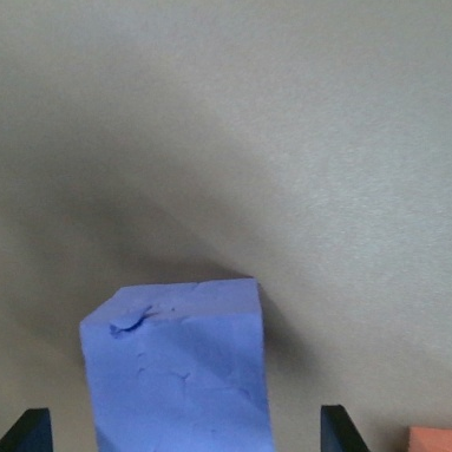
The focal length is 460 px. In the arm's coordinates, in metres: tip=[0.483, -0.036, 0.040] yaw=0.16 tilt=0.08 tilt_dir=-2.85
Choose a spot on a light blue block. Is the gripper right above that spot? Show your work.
Light blue block: pixel (174, 351)
Spot straight below the gripper: (187, 412)
Error right in the picture: about -0.003 m
Error up in the picture: about 0.027 m
Picture right, in the arm's axes = (cos(yaw), sin(yaw)) = (cos(0.16), sin(0.16)) = (0.987, 0.159)
Picture up, in the arm's axes = (-sin(yaw), cos(yaw)) = (-0.159, 0.987)
Move = error right * picture right + error up * picture up = -0.003 * (0.987, 0.159) + 0.027 * (-0.159, 0.987) = (-0.007, 0.026) m
Target = tip + move = (0.483, -0.036) + (-0.007, 0.026) = (0.476, -0.010) m
Distance to move = sqrt((-0.007)^2 + 0.026^2) = 0.027 m
Lined up (within 0.02 m)? 0.027 >= 0.02, so no
